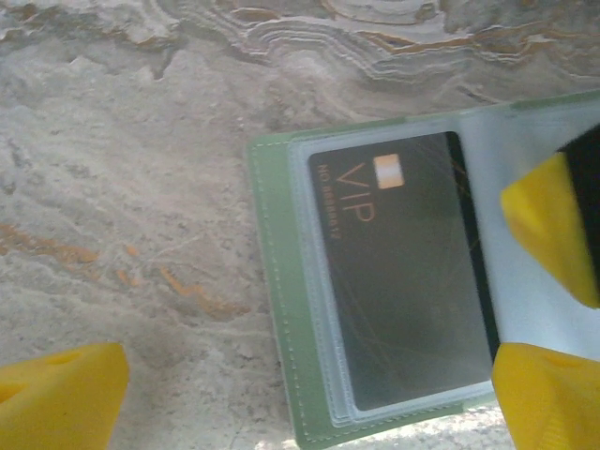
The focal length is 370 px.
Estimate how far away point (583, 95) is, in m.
0.142
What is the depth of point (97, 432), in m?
0.082
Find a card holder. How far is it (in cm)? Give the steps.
Location: (378, 215)
Edges: (422, 117), (462, 410)
Size in the image = √((462 − 422)² + (410 − 117)²) = 296 px
Physical size ≈ 10.4 cm
Distance = focal length × physical size / size in the image = 370 × 10.4 / 296 = 13.0 cm
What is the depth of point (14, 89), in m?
0.128
